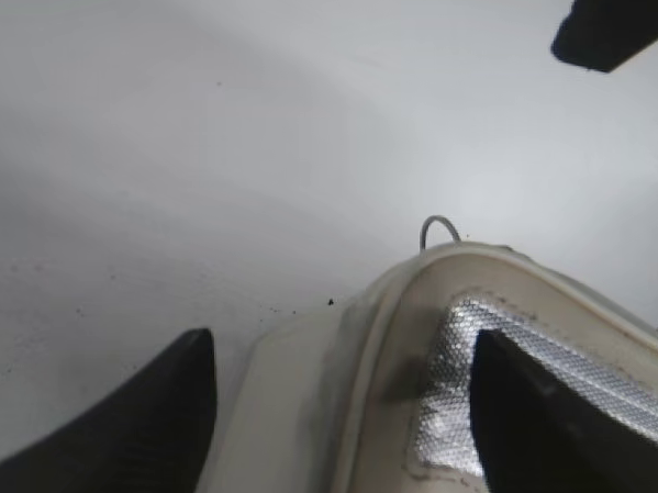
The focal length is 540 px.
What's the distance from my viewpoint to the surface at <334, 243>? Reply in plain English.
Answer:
It's roughly 0.286 m from the lens.
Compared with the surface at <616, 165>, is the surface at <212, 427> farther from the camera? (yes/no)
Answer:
no
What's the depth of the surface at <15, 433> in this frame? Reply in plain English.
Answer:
Roughly 0.227 m from the viewpoint.
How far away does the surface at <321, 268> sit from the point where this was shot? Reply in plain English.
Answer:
The camera is 0.280 m from the surface at <321, 268>.
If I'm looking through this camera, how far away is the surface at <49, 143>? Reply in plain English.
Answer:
Looks like 0.254 m.
